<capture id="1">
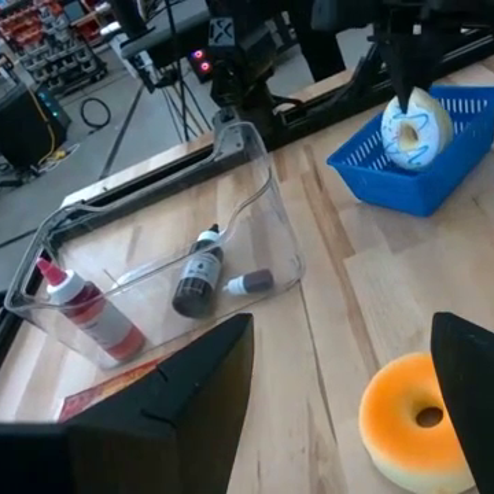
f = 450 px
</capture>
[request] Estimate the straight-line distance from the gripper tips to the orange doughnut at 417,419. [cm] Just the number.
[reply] 18.2
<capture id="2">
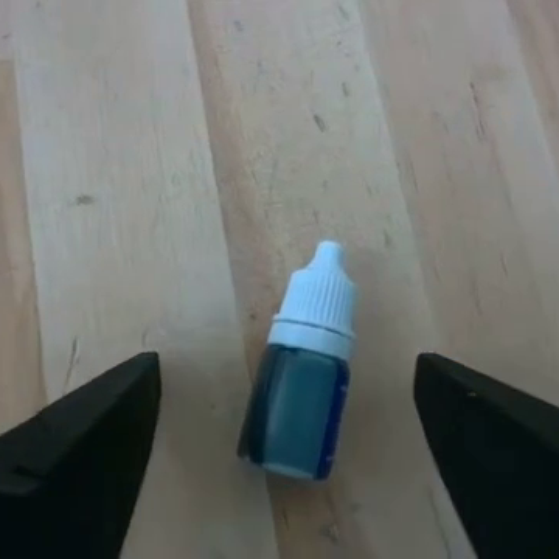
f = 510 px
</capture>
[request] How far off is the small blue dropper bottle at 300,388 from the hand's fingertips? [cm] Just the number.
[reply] 1.5
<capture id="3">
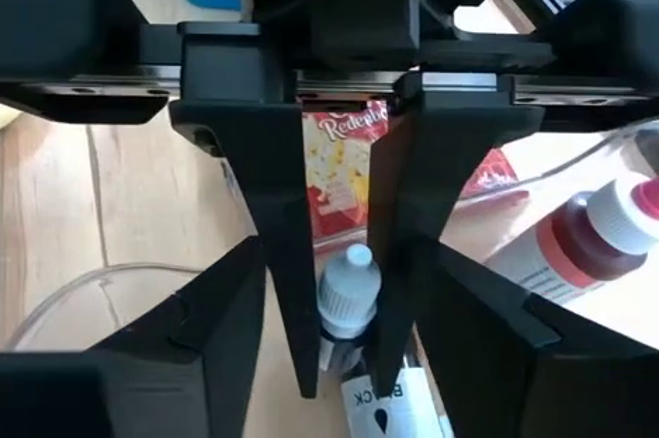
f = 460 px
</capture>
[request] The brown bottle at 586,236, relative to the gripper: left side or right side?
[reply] right
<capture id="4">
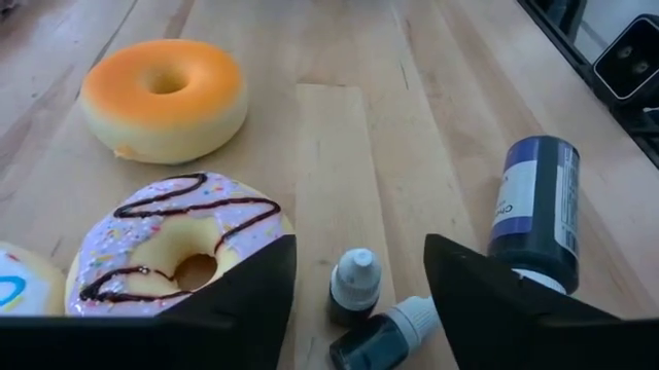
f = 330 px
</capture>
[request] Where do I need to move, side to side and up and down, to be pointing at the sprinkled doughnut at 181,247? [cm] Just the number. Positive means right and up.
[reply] [-6.7, -0.9]
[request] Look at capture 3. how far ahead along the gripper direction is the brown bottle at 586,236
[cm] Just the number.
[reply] 5.4
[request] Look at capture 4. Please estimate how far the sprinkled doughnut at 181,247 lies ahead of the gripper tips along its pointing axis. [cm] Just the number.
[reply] 1.4
